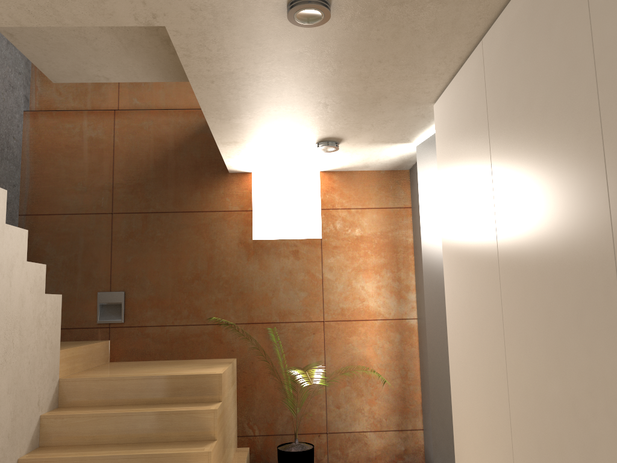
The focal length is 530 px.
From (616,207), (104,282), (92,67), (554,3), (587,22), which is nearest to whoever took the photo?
(616,207)

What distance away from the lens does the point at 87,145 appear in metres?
4.69

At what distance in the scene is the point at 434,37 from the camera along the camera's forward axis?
2389mm

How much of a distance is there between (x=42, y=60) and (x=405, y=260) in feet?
10.2

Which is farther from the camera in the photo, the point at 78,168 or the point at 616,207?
the point at 78,168

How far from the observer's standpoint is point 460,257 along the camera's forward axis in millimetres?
2753

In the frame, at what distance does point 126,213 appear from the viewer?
462 cm

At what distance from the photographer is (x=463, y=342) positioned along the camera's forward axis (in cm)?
273

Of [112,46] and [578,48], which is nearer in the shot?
[578,48]

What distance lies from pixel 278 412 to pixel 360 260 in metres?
1.45

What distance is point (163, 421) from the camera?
10.5ft

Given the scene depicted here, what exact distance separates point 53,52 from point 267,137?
140 cm

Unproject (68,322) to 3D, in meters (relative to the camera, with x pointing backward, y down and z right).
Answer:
(-4.48, 0.76, -2.01)

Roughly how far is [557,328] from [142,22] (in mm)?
1963

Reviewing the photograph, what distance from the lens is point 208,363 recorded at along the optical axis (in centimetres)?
412

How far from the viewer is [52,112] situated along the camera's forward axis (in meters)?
4.72

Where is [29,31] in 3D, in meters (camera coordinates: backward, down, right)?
(-2.82, -1.06, -1.47)

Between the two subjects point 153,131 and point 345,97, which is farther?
point 153,131

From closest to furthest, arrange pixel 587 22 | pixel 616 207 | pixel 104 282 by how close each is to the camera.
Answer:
pixel 616 207
pixel 587 22
pixel 104 282

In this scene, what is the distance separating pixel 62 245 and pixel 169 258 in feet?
2.98

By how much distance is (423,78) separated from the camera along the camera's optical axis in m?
2.83

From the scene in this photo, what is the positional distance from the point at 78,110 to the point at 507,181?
404cm

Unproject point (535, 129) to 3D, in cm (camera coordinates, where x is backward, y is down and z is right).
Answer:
(-190, -36, 81)
